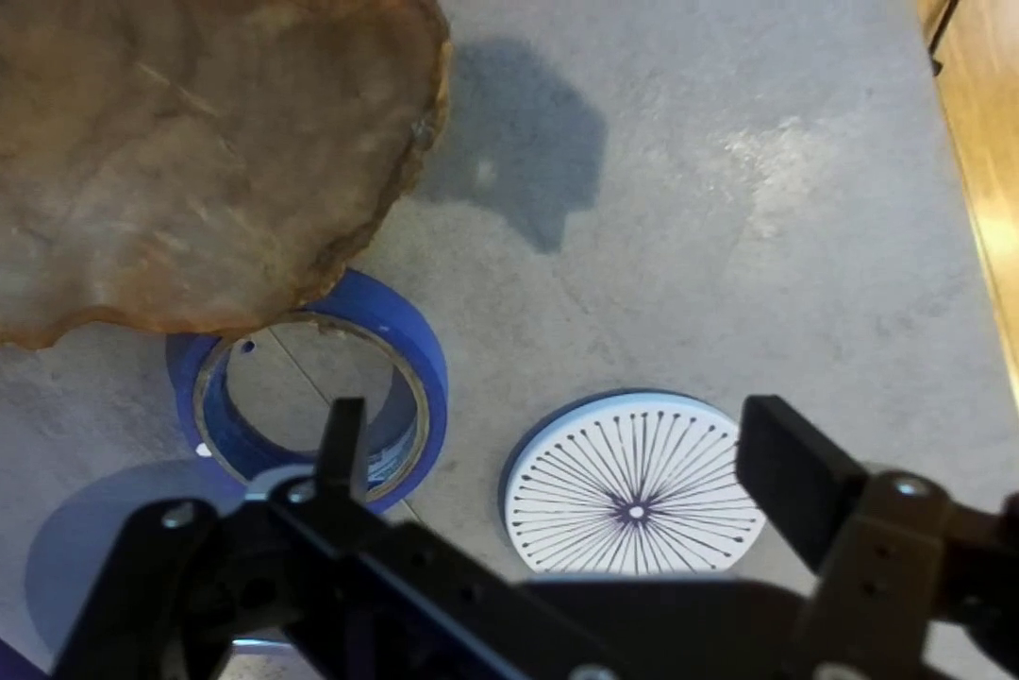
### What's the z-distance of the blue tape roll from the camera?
approx. 25.3 cm

